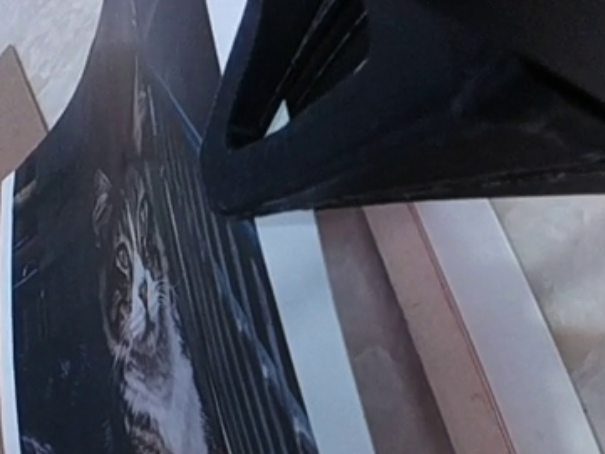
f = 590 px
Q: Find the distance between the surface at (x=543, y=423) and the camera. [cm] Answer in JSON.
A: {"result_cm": 17.4}
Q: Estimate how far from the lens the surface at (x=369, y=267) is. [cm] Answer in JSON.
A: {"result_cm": 22.4}
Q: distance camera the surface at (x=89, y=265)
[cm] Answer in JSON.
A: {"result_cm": 27.9}
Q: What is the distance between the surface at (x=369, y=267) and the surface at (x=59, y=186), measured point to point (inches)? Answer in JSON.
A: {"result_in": 7.7}
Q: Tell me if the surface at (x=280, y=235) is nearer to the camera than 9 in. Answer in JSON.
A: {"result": true}
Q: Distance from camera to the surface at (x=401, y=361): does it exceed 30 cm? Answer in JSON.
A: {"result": false}
